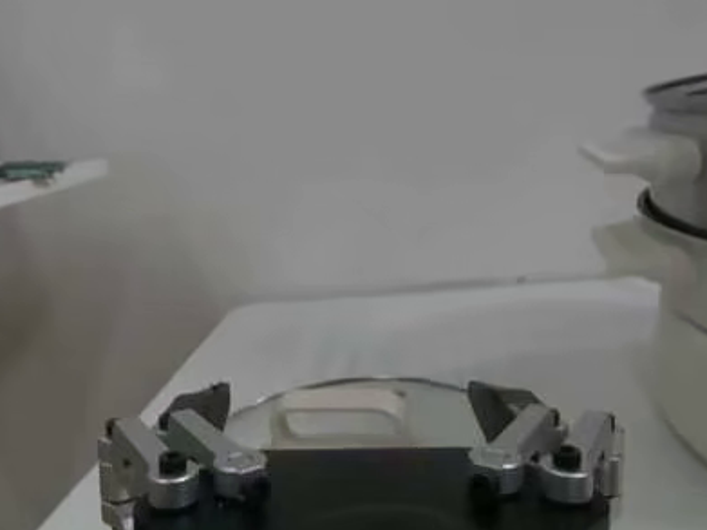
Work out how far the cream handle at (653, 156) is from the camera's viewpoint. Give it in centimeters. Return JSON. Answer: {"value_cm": 31.2}
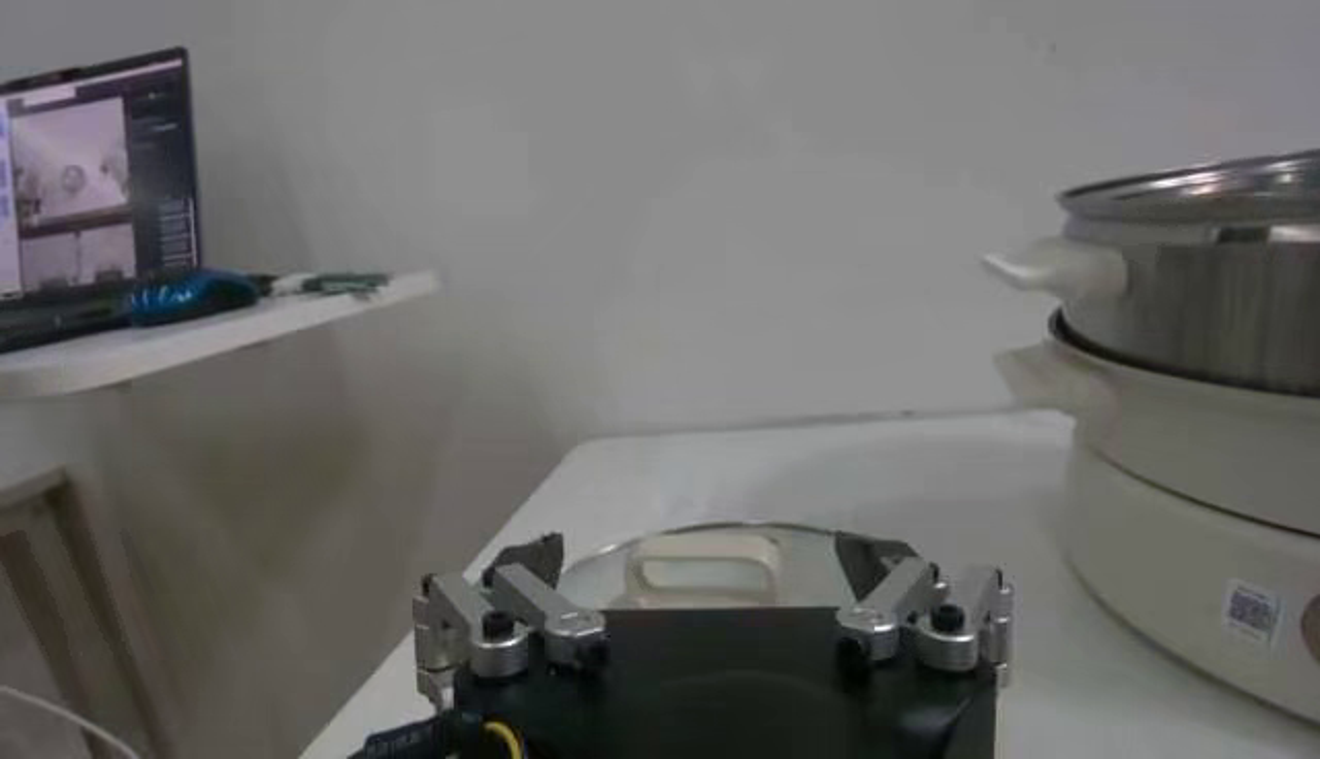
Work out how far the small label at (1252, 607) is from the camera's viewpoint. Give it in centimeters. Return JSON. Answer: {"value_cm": 27.3}
